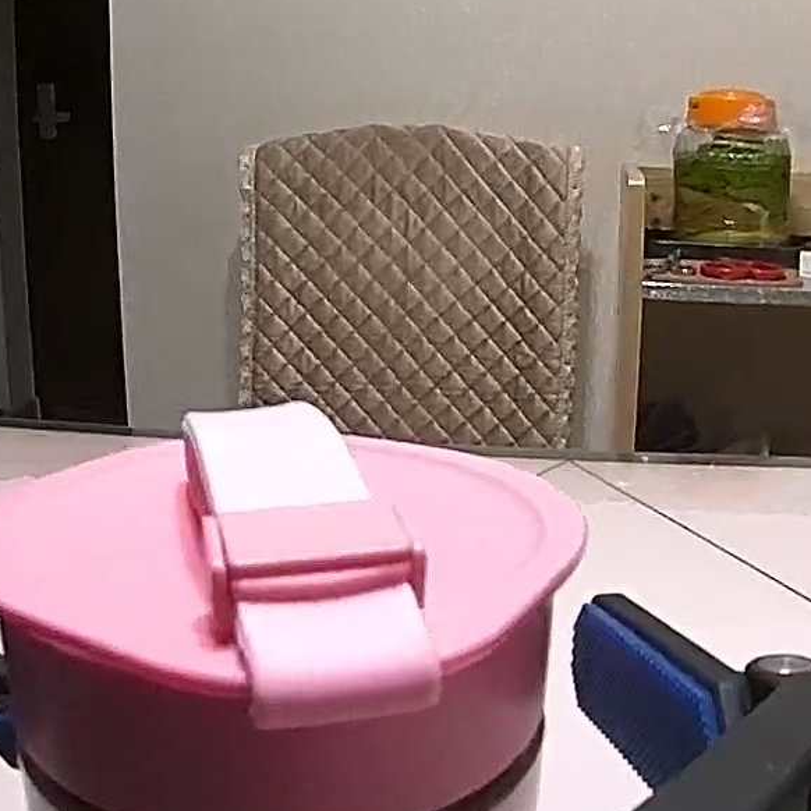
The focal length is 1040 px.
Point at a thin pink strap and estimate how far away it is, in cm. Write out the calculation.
Pixel: (311, 565)
Endpoints: (211, 577), (416, 543)
Size in the image = sqrt((416 - 211)**2 + (577 - 543)**2) = 208 px
True size ~ 2.2 cm
Depth = focal length * true size / size in the image = 1040 * 2.2 / 208 = 11.0 cm
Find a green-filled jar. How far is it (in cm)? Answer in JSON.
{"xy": [729, 155], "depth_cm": 109.7}
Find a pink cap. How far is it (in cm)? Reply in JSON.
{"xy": [280, 627], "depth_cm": 10.2}
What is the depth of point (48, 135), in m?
3.195
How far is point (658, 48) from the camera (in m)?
1.237
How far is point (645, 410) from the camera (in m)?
1.147
